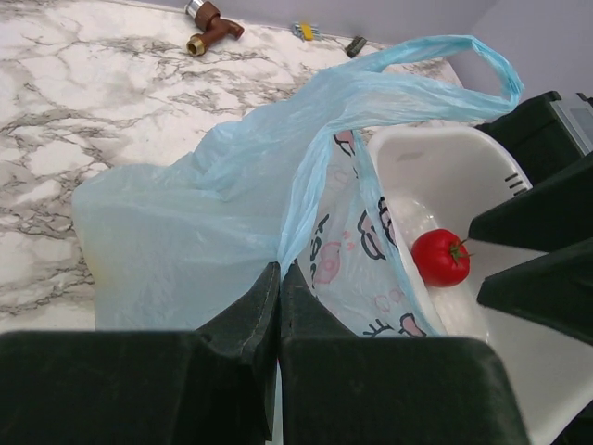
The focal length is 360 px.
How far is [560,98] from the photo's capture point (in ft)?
1.692

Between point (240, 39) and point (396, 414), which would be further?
point (240, 39)

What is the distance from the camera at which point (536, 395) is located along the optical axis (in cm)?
40.5

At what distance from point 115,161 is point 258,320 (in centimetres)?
38.5

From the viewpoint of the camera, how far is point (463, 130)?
48.5 cm

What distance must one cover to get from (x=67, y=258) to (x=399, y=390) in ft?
1.281

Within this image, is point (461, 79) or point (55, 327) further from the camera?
point (461, 79)

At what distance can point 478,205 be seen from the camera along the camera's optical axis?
54.5cm

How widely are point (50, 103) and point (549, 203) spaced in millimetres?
480

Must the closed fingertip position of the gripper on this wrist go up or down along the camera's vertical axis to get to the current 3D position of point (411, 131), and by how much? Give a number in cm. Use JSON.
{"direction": "up", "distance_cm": 13.5}

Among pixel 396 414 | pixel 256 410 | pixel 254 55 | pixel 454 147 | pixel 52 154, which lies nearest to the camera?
pixel 396 414

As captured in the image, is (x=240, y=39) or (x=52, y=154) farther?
(x=240, y=39)

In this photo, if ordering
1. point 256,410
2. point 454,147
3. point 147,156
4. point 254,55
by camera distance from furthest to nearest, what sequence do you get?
point 254,55, point 454,147, point 147,156, point 256,410

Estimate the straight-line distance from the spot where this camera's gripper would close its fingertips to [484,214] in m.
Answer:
0.145

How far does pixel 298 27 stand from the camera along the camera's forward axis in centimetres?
65.7

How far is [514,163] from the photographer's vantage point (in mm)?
501

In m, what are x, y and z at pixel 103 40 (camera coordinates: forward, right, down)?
(0.466, -0.254, -0.242)

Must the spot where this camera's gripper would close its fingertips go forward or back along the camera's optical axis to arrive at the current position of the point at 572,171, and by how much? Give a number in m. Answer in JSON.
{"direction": "forward", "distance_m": 0.050}

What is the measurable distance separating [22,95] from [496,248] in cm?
63.7

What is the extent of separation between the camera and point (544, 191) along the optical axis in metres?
0.205

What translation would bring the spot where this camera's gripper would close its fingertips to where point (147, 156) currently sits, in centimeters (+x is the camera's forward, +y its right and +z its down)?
(27.6, -17.2, -10.2)

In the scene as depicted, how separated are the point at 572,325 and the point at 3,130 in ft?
1.605

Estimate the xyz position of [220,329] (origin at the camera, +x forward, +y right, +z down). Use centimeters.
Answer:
(8.0, -1.8, 2.3)

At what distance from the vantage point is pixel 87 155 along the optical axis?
39.4cm

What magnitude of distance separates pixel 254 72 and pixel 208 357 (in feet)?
1.923

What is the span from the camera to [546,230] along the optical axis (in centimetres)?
21.2

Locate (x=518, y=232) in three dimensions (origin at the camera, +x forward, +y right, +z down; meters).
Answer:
(0.218, 0.133, 0.003)
